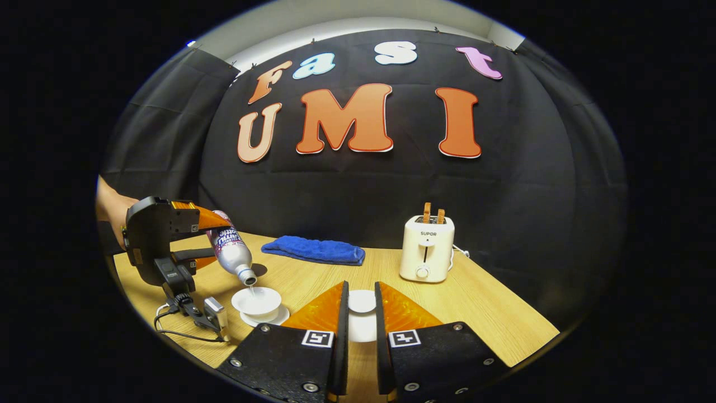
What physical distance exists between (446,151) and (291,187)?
0.573m

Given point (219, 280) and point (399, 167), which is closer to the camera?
point (219, 280)

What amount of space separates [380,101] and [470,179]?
0.419 m

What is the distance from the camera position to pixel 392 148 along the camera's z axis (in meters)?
0.531

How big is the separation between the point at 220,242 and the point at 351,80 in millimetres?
729

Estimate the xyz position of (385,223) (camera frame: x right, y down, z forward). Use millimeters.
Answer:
(85, 66, 594)

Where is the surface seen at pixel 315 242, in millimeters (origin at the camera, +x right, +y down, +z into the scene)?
(-163, 154, 630)

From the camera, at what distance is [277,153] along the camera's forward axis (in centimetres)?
66.2

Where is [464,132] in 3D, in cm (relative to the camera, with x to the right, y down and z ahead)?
(32.6, -26.1, 44.4)

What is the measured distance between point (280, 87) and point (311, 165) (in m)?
0.552

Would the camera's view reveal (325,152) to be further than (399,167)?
Yes

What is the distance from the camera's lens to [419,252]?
13.99 inches

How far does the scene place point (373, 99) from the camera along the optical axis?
518 mm

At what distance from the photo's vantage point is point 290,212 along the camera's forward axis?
2.231 ft

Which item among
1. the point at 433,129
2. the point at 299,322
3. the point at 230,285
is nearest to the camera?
the point at 299,322

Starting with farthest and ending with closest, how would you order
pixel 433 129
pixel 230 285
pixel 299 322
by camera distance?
pixel 433 129, pixel 230 285, pixel 299 322

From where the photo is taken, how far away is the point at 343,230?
25.11 inches

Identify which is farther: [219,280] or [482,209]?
[482,209]

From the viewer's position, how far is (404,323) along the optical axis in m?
0.082

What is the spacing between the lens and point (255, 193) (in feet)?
2.339

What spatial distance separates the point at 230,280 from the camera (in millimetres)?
323

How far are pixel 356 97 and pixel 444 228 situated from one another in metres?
0.571

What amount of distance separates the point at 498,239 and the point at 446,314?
419mm
